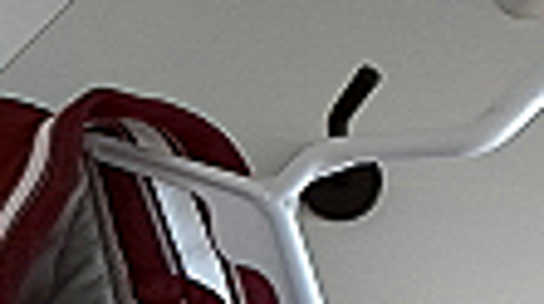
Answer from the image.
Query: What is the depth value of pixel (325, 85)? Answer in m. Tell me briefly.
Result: The distance between the lens and pixel (325, 85) is 0.277 meters.
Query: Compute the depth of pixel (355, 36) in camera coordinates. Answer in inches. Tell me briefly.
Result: From where the picture was taken, pixel (355, 36) is about 11.1 inches away.
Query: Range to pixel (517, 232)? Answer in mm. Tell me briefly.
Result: From the viewpoint of this photo, pixel (517, 232) is 239 millimeters away.
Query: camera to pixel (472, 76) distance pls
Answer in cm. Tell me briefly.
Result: The estimated depth of pixel (472, 76) from the camera is 26.4 centimeters.
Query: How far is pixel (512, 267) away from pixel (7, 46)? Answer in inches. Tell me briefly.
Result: Between pixel (512, 267) and pixel (7, 46), the distance is 14.3 inches.
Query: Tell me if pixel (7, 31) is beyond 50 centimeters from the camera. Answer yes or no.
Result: no
